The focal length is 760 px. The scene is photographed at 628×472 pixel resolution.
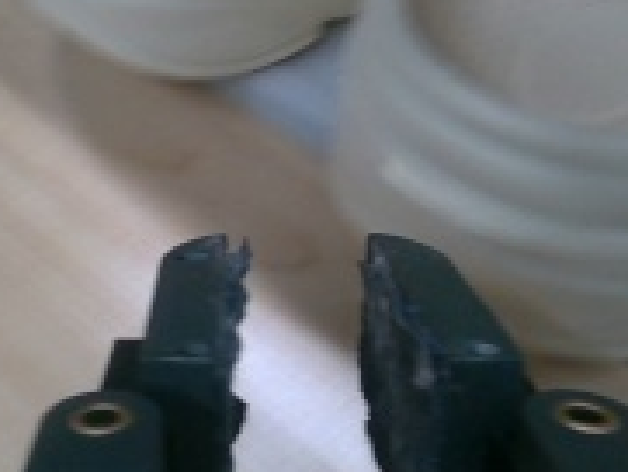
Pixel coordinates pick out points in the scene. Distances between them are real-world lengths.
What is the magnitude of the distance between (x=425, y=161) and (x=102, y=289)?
0.286 ft

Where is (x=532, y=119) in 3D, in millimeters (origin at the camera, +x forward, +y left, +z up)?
(110, -30, 16)

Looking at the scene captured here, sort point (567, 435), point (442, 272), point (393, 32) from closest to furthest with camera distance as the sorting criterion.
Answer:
1. point (567, 435)
2. point (442, 272)
3. point (393, 32)

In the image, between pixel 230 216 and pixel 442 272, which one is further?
pixel 230 216

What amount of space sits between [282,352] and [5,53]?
0.409 ft

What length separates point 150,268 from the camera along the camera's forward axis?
174mm

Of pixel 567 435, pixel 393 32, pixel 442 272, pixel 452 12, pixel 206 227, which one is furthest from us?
pixel 206 227

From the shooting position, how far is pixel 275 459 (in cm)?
15.1

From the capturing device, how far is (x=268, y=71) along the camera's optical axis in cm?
19.2

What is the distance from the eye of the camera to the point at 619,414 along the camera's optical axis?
7.5 centimetres

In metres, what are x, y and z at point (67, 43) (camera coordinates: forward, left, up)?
(0.214, 0.072, 0.056)

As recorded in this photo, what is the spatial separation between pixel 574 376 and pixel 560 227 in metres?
0.057

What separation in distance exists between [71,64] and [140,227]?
6.2cm

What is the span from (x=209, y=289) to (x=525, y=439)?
0.036 metres

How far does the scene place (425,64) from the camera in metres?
0.118

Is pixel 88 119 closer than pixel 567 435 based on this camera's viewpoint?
No

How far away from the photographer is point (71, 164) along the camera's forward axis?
19.1cm

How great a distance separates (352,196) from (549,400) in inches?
2.53

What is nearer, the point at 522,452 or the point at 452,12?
the point at 522,452

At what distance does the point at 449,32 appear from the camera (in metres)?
0.141

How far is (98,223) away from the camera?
0.594 ft

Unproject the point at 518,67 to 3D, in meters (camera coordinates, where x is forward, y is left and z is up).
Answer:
(0.147, -0.038, 0.031)

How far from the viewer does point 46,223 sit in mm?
181
